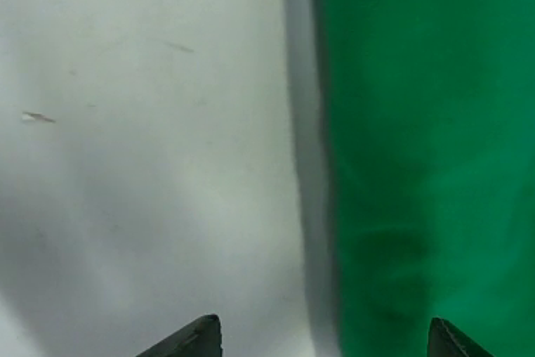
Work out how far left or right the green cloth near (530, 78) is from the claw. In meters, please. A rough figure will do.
Estimate: 0.06m to the right.

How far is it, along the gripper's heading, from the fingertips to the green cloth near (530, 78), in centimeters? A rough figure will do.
Roughly 6cm.

